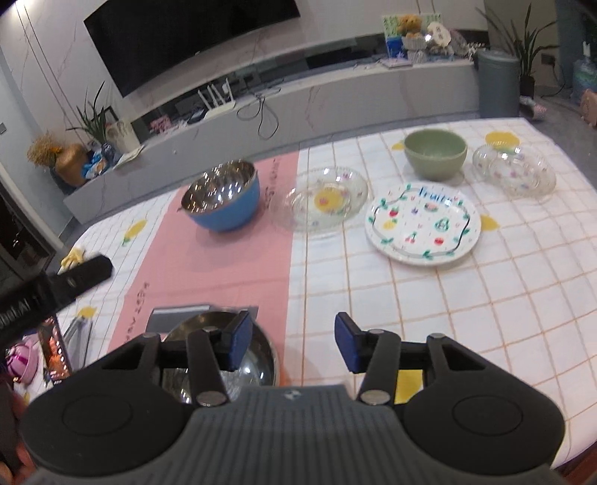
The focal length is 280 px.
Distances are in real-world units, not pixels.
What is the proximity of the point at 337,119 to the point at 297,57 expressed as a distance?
0.47m

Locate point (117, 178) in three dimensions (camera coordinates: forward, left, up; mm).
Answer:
(1628, 1234, 514)

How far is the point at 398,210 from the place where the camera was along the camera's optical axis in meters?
0.34

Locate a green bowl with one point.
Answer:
(435, 152)

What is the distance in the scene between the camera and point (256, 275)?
1.151 feet

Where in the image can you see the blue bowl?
(223, 200)

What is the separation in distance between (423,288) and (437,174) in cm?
17.5

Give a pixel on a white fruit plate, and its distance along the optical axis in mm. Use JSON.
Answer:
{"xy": [422, 224], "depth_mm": 313}

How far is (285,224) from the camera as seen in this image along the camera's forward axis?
1.304ft

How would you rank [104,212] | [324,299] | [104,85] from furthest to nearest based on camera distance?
[104,212] → [104,85] → [324,299]

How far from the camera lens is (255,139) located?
1.45 meters

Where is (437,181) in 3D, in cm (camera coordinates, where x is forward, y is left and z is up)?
(35.8, -20.6, 10.1)

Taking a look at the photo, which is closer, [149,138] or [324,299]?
[324,299]

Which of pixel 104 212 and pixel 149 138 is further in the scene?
pixel 104 212

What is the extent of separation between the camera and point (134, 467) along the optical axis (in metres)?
0.03

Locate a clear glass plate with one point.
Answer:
(325, 202)

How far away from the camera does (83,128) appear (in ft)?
4.82

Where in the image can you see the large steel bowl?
(260, 356)

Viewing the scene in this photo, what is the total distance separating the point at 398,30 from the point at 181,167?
1.54m

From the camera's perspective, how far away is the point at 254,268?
14.13 inches

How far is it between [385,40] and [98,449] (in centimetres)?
182.7

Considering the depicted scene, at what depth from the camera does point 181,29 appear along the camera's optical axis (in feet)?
3.55
